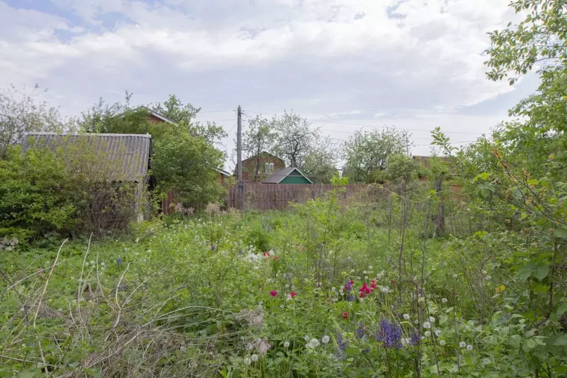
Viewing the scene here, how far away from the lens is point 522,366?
71.3 inches

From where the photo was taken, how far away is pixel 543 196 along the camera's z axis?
2.09 m

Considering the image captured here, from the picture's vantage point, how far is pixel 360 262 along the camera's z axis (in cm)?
550

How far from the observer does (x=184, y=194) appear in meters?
16.6

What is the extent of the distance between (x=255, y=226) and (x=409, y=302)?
296 inches

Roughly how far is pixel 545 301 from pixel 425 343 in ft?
3.87

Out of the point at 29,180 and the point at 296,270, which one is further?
the point at 29,180

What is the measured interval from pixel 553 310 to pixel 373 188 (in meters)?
14.1

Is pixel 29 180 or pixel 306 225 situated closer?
pixel 306 225

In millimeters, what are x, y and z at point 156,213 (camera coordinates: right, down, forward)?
(-3823, 743, 12430)

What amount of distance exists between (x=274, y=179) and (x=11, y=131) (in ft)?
69.1

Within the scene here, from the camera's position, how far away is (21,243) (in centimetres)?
859

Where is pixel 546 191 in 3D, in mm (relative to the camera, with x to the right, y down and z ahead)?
(1343, 13, 2109)

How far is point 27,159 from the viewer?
9.59 meters

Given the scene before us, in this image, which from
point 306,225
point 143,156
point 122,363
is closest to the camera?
point 122,363

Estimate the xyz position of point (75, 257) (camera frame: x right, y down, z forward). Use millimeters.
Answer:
(-3745, 1230, 7414)

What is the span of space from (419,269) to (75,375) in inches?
124

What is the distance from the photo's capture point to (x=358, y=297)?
11.2 ft

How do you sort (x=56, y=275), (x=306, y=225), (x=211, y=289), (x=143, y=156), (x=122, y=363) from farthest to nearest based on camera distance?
(x=143, y=156), (x=56, y=275), (x=306, y=225), (x=211, y=289), (x=122, y=363)

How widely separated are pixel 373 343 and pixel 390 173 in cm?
2569

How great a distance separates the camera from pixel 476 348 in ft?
8.46

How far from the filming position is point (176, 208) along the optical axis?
11.6m

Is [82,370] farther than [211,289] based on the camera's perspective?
No
